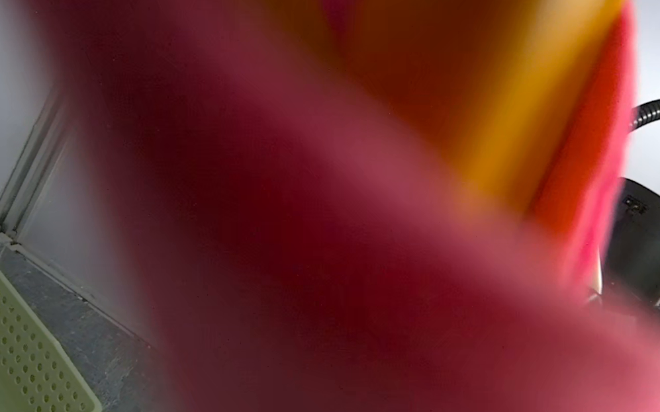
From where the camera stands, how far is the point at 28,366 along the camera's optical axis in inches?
23.48

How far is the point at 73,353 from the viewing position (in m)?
0.701

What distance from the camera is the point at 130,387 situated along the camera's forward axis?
27.26 inches

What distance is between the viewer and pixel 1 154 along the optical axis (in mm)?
806

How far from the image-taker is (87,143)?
90 millimetres

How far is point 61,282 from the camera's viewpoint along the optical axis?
2.697ft

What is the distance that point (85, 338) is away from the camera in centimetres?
72.9

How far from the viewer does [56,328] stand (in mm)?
723

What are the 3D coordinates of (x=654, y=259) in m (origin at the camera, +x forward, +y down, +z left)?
(0.199, 0.026, -0.168)

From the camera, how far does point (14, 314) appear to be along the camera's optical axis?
2.015 feet
